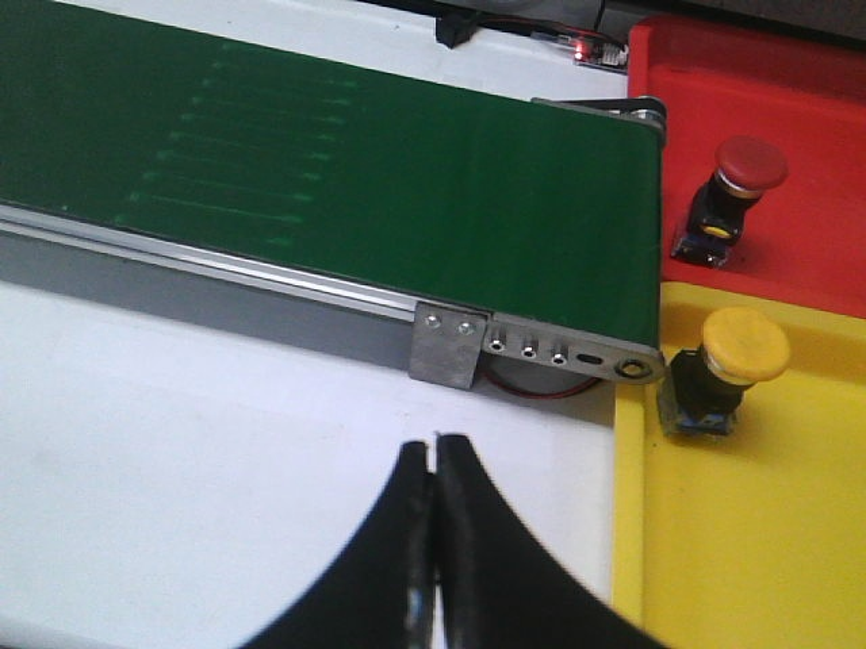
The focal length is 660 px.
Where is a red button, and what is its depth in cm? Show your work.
Position in the image: (750, 162)
Endpoints: (717, 162), (786, 162)
Span in pixels = 786 - 717 = 69 px
Real span ≈ 3.7 cm
Depth = focal length × real span / span in pixels = 660 × 3.7 / 69 = 35.4 cm
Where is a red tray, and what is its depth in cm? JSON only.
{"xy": [728, 81], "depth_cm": 51.9}
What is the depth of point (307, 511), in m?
0.31
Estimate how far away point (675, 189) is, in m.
0.45
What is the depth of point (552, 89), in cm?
50.6
